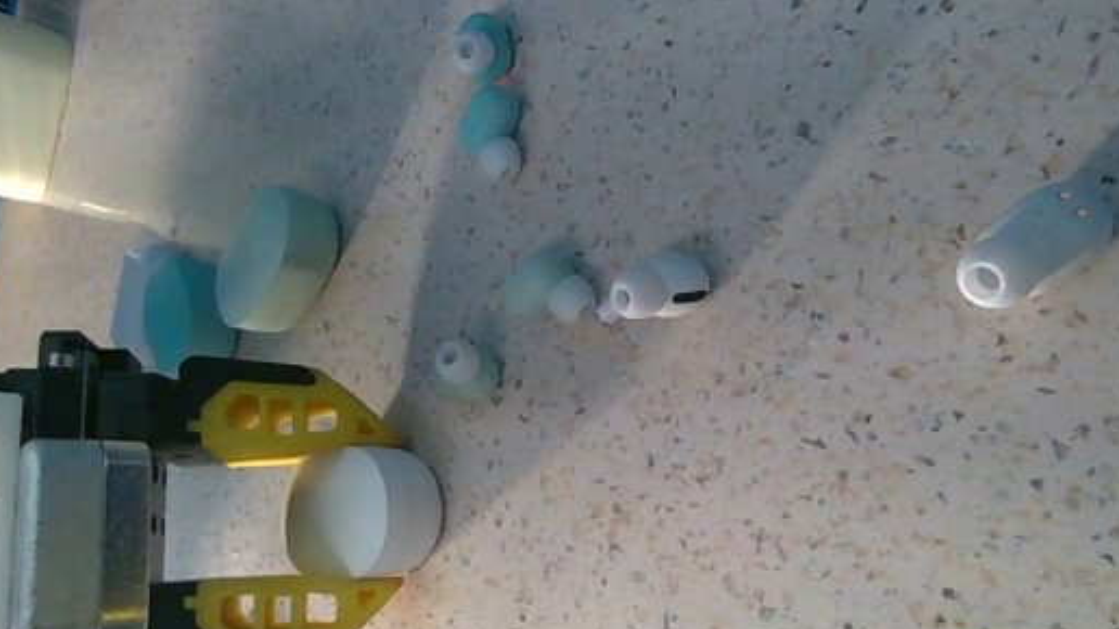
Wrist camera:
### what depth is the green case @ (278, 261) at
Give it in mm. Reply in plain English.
From where the picture was taken, the green case @ (278, 261) is about 299mm away.

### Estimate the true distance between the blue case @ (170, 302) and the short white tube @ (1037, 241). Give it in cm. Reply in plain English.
Taking depth into account, the blue case @ (170, 302) and the short white tube @ (1037, 241) are 32cm apart.

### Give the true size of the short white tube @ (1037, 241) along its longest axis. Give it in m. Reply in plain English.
Tip to tip, the short white tube @ (1037, 241) measures about 0.03m.

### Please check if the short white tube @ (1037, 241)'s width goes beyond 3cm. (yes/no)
No.

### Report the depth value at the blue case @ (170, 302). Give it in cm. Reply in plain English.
In camera coordinates, the blue case @ (170, 302) has a depth of 36cm.

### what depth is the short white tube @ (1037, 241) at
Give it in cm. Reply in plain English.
The camera is separated from the short white tube @ (1037, 241) by 14cm.

